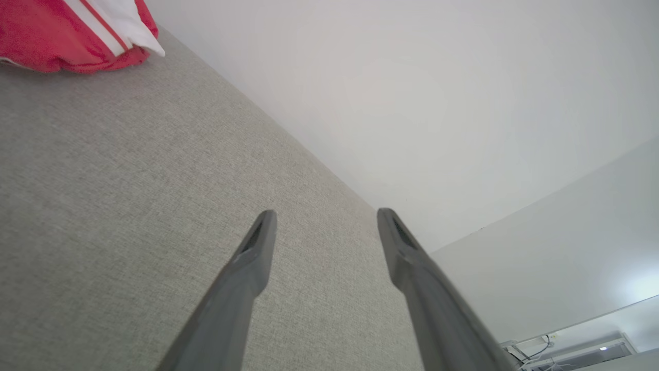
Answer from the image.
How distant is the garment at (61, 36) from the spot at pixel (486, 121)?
0.681m

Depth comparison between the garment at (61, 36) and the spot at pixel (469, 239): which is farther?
the spot at pixel (469, 239)

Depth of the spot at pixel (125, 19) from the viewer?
0.207m

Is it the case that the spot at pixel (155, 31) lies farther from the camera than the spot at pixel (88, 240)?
yes

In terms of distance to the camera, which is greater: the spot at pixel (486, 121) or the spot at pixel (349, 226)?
the spot at pixel (486, 121)

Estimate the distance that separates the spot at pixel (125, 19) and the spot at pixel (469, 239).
0.932m

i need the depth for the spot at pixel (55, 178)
0.149m

